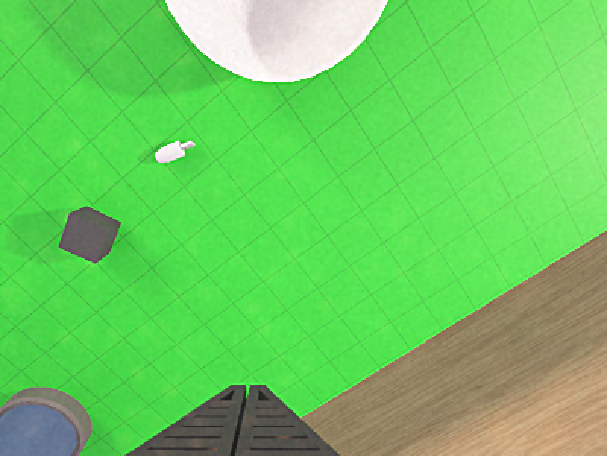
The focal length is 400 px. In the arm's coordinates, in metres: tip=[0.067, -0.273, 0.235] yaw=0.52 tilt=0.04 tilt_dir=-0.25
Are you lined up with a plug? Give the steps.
Plug: pixel (173, 151)
Spot straight below the gripper: (264, 217)
Offset right in the image ≈ -0.070 m
Offset up in the image ≈ 0.055 m
Image right, in the arm's axes = (cos(yaw), sin(yaw)) = (cos(0.52), sin(0.52)) = (0.868, 0.497)
Image up, in the arm's axes = (-sin(yaw), cos(yaw)) = (-0.497, 0.868)
Move = offset right × image right + offset up × image up = -0.070 × (0.868, 0.497) + 0.055 × (-0.497, 0.868) = (-0.088, 0.013) m
Goal = tip + move = (0.067, -0.273) + (-0.088, 0.013) = (-0.021, -0.260) m
Distance to move = √((-0.088)² + 0.013²) = 0.089 m
Lined up (within 0.02 m)? 0.089 ≥ 0.02, so no
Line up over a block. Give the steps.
Block: pixel (88, 234)
Spot straight below the gripper: (264, 217)
Offset right in the image ≈ -0.140 m
Offset up in the image ≈ -0.006 m
Image right, in the arm's axes = (cos(yaw), sin(yaw)) = (cos(0.52), sin(0.52)) = (0.868, 0.497)
Image up, in the arm's axes = (-sin(yaw), cos(yaw)) = (-0.497, 0.868)
Move = offset right × image right + offset up × image up = -0.140 × (0.868, 0.497) + (-0.006) × (-0.497, 0.868) = (-0.119, -0.075) m
Goal = tip + move = (0.067, -0.273) + (-0.119, -0.075) = (-0.052, -0.348) m
Distance to move = √((-0.119)² + (-0.075)²) = 0.141 m
Already lined up (within 0.02 m)? 0.141 ≥ 0.02, so no
